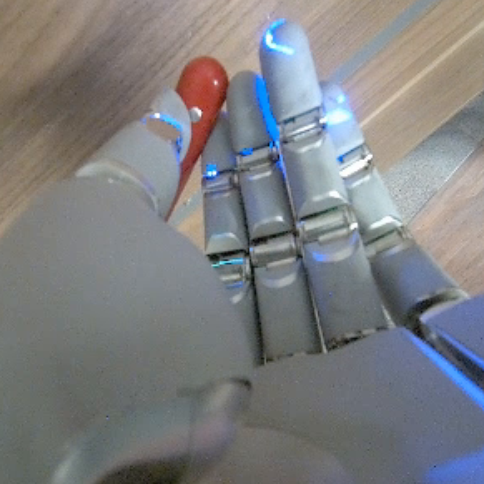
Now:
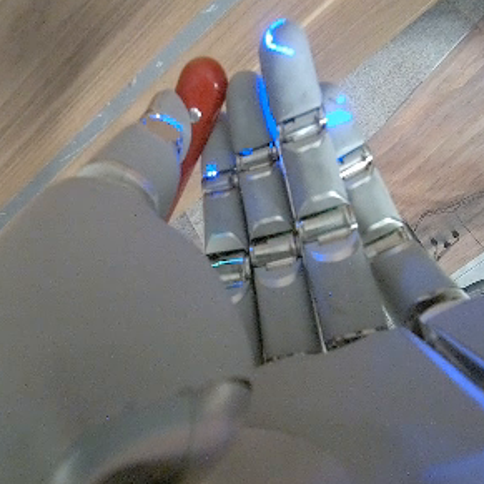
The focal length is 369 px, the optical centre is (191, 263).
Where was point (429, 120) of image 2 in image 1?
[449, 225]
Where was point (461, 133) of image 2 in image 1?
[481, 238]
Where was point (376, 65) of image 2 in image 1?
[392, 177]
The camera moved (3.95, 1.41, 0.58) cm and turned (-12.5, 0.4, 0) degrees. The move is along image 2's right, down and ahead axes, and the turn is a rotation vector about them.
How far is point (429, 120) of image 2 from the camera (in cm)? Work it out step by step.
Same point in image 1: (449, 225)
Lens distortion: small, but non-square pixels can throw off triangulation
Estimated depth ≈ 48.0 cm
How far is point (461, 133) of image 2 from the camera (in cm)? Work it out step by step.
Same point in image 1: (481, 238)
Lens distortion: small, but non-square pixels can throw off triangulation
Estimated depth ≈ 47.0 cm
